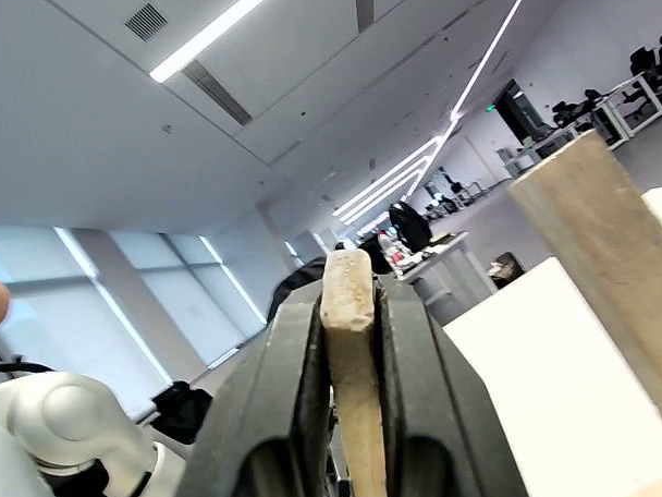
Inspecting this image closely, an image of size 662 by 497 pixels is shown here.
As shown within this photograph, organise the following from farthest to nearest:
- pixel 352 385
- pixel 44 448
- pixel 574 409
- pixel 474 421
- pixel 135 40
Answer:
pixel 135 40, pixel 574 409, pixel 44 448, pixel 352 385, pixel 474 421

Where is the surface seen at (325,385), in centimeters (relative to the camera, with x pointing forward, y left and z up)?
(7.8, 0.1, -3.3)

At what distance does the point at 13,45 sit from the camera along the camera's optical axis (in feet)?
4.934

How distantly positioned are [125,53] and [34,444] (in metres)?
2.210

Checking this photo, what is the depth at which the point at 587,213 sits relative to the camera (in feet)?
0.408

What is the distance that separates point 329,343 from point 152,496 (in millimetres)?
278

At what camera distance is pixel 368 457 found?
0.091 metres

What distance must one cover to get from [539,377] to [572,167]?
14.30 inches

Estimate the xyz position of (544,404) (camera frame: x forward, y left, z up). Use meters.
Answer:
(0.346, -0.233, -0.170)

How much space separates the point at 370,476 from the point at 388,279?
0.194 feet

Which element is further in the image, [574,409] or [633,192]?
[574,409]

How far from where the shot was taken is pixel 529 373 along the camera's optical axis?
1.341ft

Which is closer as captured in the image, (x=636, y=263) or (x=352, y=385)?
(x=352, y=385)

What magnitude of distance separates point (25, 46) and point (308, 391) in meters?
2.232

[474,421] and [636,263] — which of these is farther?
[636,263]

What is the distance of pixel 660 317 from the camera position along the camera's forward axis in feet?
0.392

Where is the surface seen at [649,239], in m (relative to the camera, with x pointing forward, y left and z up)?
(0.120, -0.119, 0.003)

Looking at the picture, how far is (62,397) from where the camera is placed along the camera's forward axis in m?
0.226

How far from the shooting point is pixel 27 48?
155.9 cm

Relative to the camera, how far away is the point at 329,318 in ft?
0.255

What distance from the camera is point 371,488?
3.80 inches

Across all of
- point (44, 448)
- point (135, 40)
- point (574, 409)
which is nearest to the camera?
point (44, 448)
